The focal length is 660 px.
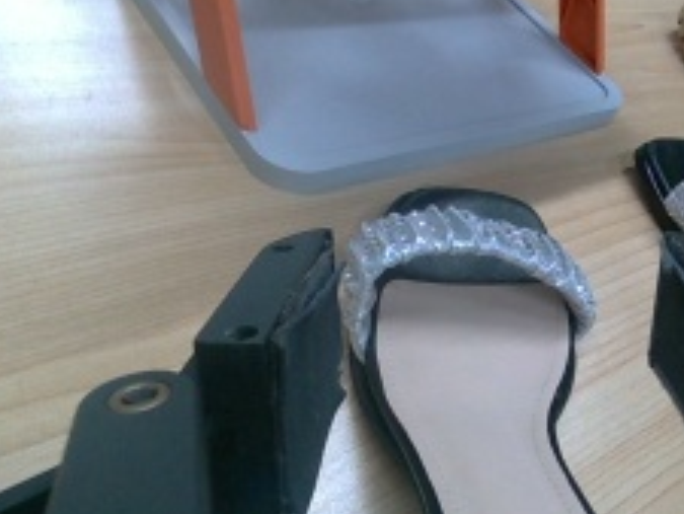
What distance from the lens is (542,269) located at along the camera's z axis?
0.739ft

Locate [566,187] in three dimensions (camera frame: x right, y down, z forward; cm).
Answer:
(11.7, -3.7, 33.2)

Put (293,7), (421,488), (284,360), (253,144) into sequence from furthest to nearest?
(293,7) > (253,144) > (421,488) > (284,360)

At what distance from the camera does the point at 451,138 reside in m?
0.319

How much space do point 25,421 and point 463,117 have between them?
233 millimetres

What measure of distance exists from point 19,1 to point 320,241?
0.287 metres

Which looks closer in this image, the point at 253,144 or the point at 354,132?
the point at 253,144

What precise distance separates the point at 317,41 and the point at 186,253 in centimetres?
15.3

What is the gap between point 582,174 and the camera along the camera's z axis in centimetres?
34.1

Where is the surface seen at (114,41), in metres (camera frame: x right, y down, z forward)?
(-0.101, -0.098, 0.327)

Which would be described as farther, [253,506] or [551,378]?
[551,378]

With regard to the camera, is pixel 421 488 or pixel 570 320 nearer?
pixel 421 488

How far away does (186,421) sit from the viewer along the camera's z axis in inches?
2.83

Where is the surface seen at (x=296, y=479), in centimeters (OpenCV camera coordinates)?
(-0.6, 2.9, 8.6)

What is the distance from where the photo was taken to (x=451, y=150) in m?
0.319

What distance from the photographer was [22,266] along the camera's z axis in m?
0.236

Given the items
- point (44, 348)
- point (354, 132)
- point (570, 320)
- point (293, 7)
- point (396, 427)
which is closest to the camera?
point (396, 427)

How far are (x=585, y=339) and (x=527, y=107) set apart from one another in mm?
148

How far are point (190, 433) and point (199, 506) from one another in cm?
1.1

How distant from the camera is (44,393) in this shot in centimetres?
20.7

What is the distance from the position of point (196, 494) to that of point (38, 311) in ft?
0.600

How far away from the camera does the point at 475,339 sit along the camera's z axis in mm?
233

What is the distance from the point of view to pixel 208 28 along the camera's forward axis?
286mm
